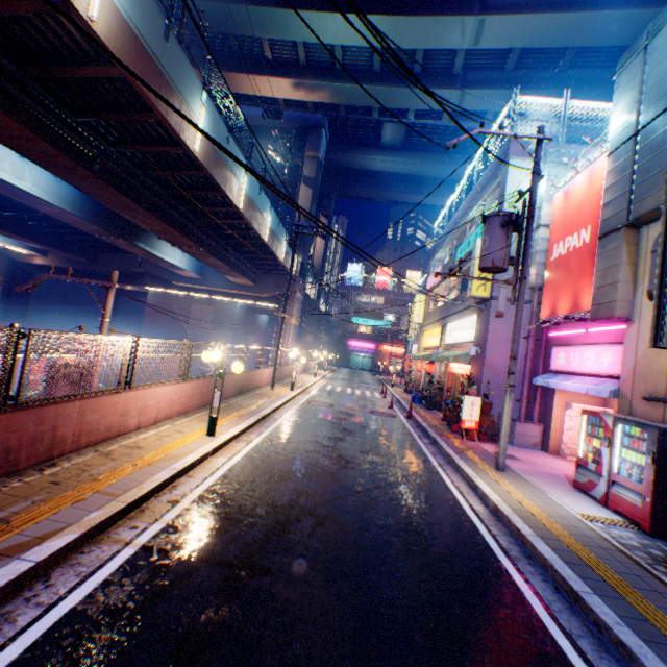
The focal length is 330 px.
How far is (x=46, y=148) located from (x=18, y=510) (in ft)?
39.7

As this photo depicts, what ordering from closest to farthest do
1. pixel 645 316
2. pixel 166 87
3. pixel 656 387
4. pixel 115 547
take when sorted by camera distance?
1. pixel 115 547
2. pixel 656 387
3. pixel 645 316
4. pixel 166 87

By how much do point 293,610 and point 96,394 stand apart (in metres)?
5.34

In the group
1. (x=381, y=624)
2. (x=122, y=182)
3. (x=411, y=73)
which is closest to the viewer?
(x=381, y=624)

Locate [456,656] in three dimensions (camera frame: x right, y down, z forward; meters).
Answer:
(1.23, 3.22, 3.33)

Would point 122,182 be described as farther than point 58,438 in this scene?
Yes

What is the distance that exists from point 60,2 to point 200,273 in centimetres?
2611

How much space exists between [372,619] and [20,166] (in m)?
21.3

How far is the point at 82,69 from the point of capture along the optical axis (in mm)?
9172

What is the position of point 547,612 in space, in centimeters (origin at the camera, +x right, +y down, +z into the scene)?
(267, 347, 415)

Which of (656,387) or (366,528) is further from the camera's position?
(656,387)

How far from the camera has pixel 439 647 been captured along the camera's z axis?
3.39 m

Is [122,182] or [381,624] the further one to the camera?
[122,182]

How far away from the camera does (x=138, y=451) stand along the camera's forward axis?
6.79 meters

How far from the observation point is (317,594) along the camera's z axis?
3.88m

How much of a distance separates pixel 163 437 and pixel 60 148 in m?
10.5

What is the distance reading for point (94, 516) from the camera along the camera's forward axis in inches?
173

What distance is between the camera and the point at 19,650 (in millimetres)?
2750

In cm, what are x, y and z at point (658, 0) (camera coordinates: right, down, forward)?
(1732, -1777, 1780)

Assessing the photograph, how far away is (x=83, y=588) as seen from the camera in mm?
3473

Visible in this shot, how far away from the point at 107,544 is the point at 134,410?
4122 millimetres

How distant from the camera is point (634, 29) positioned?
18.9 metres

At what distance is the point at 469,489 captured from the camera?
801 cm
